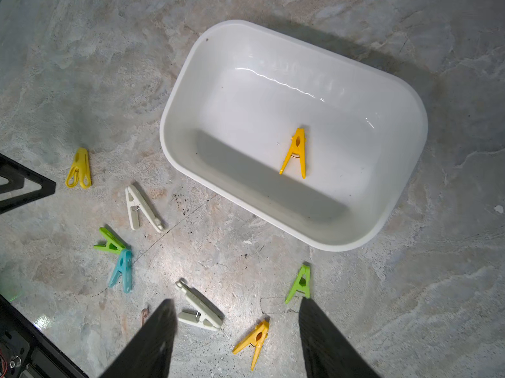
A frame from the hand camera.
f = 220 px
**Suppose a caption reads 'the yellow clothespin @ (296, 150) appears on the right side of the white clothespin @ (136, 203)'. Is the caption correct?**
Yes.

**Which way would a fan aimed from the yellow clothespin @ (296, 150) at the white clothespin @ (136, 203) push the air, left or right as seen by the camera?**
Left.

